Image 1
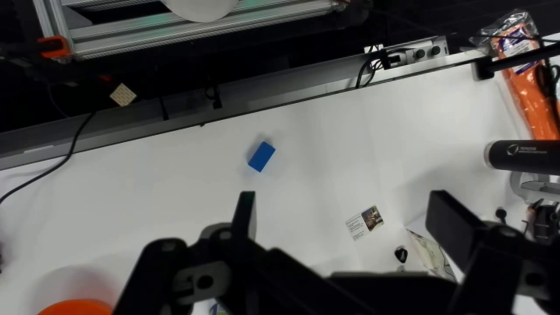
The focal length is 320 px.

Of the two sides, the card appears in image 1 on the right.
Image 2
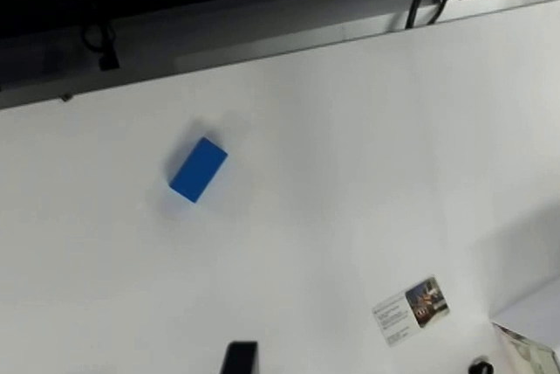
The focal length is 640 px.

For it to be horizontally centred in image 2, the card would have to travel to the left.
